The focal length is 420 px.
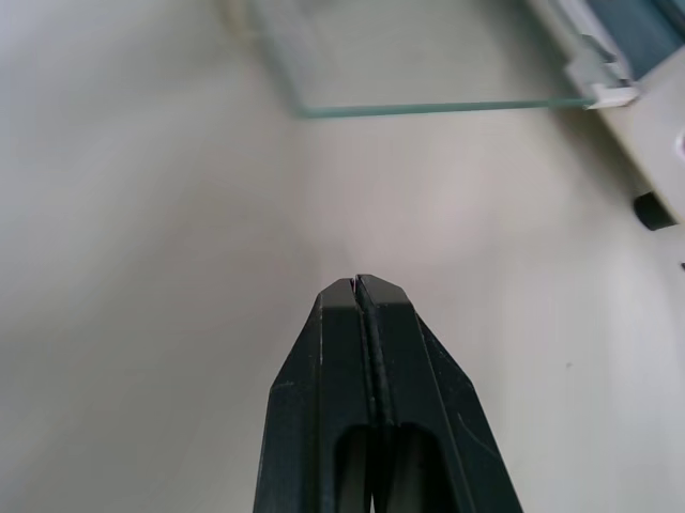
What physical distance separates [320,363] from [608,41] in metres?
0.178

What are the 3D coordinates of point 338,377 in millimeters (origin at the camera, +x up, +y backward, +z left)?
(-18, -62, 0)

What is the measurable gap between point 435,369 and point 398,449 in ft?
0.044

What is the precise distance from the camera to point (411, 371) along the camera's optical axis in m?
0.063

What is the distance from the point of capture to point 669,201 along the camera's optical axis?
159 mm

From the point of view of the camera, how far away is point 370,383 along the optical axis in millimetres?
62

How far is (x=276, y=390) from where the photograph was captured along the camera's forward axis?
63 mm

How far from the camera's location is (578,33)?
0.527ft

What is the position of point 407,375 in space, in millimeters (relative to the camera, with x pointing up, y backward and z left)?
(-18, -62, -10)

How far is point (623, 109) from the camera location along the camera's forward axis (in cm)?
16.7

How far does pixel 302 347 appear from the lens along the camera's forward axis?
0.069m

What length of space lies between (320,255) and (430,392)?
61 mm

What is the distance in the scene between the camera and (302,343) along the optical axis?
7.1 centimetres

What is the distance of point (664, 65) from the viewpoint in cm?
15.7

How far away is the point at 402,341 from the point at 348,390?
13 mm

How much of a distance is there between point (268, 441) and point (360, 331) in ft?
0.073

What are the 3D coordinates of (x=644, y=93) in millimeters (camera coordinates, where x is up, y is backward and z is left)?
(63, -161, -119)
